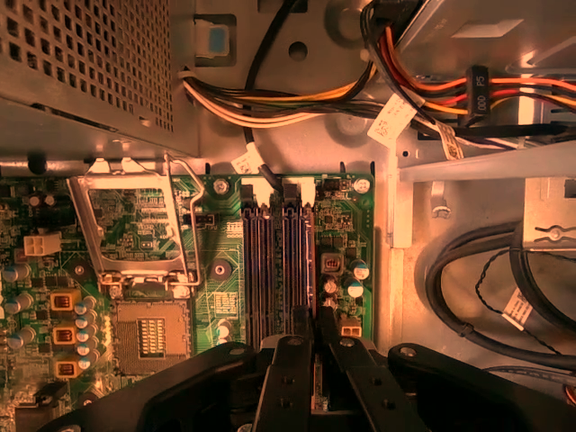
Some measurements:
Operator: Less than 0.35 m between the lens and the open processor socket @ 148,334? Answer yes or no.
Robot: yes
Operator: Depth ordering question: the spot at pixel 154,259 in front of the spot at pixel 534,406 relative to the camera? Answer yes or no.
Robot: no
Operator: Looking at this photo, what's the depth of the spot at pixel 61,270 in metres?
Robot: 0.186 m
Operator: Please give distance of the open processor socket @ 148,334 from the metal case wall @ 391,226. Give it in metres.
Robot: 0.142 m
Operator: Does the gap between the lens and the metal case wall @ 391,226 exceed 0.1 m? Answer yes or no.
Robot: yes
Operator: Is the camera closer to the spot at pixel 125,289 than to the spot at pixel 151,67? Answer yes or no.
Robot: no
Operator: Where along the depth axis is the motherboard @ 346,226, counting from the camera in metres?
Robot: 0.184 m
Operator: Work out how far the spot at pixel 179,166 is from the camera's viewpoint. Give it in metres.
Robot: 0.172 m
